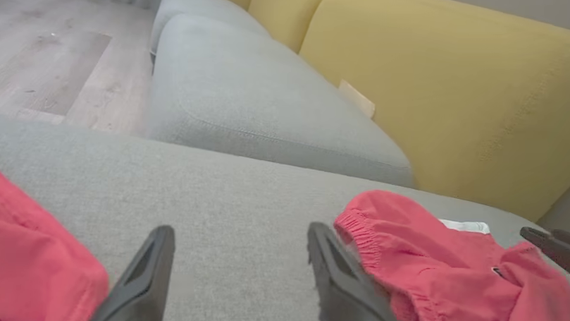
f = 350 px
Which is nearer in depth, pixel (521, 257) or pixel (508, 128)?
A: pixel (521, 257)
B: pixel (508, 128)
Answer: A: pixel (521, 257)
Does the gap between the lens and pixel (418, 60) exceed 200cm?
A: No
B: Yes
Answer: A: No
Report the depth value at pixel (125, 191).
A: 41.9cm
B: 27.6cm
Answer: B: 27.6cm
Tell me the distance from the camera to pixel (273, 226).
A: 30.6cm
B: 17.7cm
Answer: A: 30.6cm
